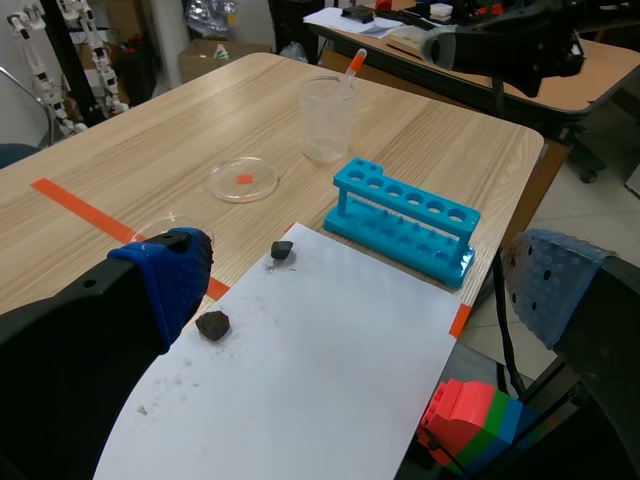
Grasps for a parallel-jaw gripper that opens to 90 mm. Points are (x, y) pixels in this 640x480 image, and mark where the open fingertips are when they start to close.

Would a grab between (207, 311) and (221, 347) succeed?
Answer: Yes

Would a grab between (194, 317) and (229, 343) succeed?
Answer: Yes

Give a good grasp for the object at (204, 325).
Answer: [[191, 356], [234, 301]]

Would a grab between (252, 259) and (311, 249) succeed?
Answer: Yes

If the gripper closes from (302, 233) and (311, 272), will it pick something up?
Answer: No

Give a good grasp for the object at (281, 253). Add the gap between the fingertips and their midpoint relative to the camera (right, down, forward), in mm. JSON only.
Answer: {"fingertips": [[266, 272], [294, 236]], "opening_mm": 60, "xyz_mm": [-46, 7, 425]}

